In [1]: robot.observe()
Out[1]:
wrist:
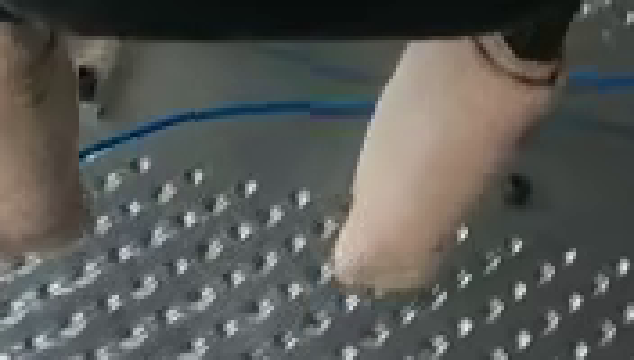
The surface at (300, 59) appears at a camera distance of 18 inches.
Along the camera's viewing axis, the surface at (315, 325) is 15 inches out.
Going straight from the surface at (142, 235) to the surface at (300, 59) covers 4 inches.
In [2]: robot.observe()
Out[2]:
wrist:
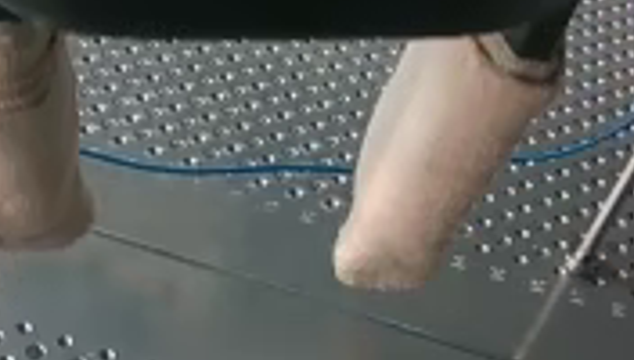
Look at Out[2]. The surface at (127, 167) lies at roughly 23 inches from the camera.
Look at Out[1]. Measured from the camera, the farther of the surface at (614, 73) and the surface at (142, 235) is the surface at (614, 73).
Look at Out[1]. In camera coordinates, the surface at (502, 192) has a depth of 17 inches.
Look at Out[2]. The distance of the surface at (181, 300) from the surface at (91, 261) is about 2 inches.
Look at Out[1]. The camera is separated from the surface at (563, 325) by 16 inches.
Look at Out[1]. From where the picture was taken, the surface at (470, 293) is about 16 inches away.
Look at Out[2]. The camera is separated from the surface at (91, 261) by 20 inches.
